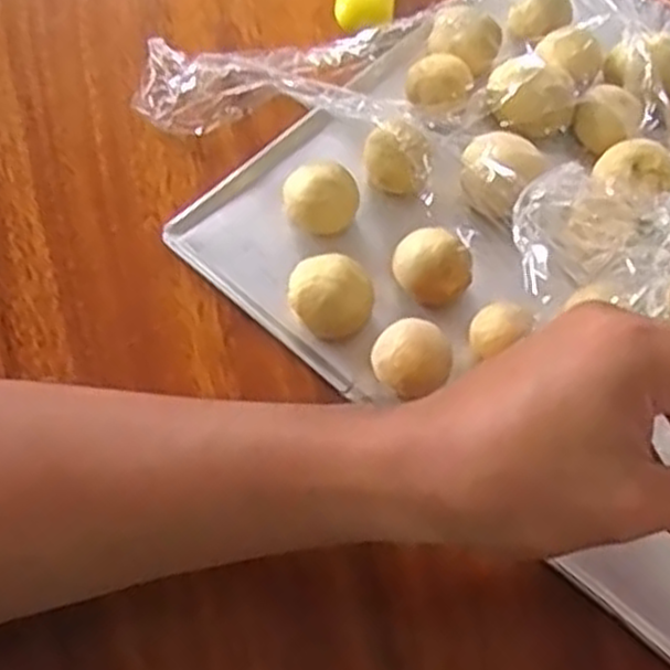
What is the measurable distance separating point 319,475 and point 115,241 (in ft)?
0.63

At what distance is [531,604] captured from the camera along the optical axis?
34.4 centimetres

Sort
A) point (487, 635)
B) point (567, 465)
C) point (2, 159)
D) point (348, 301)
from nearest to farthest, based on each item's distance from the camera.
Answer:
point (567, 465) < point (487, 635) < point (348, 301) < point (2, 159)

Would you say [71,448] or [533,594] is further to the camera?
[533,594]

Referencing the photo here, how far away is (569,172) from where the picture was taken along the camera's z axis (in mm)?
397

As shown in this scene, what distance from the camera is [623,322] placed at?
0.28 m

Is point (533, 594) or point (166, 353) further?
point (166, 353)

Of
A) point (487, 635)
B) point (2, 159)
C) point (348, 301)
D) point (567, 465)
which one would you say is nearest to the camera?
point (567, 465)

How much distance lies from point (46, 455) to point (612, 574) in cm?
22.5

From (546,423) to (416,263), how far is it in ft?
0.46

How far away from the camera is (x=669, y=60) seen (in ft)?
1.51

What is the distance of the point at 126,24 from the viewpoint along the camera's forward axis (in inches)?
18.82

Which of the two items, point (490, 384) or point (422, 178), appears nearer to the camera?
point (490, 384)

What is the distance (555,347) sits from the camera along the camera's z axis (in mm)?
285

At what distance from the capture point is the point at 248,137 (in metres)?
0.44

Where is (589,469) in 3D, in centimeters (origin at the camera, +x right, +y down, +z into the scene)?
(7.9, 4.2, 26.6)

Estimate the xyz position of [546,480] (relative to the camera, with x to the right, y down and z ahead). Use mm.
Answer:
(66, 45, 267)

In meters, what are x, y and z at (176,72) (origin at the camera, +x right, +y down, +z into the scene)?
(-0.084, -0.140, 0.447)

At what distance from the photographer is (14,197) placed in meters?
0.42

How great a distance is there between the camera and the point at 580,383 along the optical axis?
0.882 feet

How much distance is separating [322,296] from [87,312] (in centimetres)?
11.0

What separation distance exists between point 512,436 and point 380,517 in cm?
5.1

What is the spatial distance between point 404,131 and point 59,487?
0.24m
